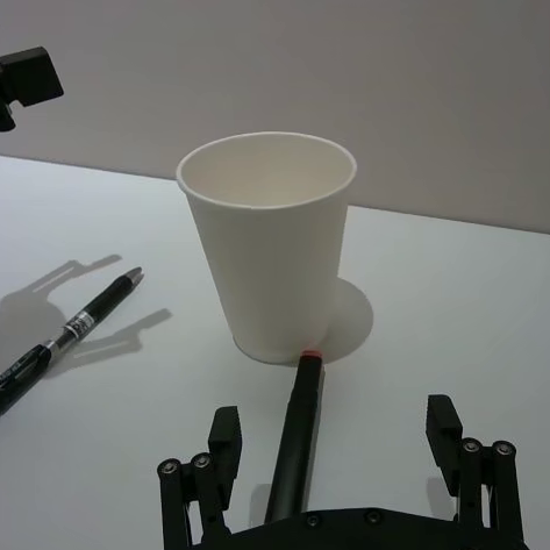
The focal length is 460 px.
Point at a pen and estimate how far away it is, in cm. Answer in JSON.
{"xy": [293, 436], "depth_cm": 21.5}
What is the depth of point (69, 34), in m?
0.398
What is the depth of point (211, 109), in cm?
40.5
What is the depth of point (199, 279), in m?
0.336
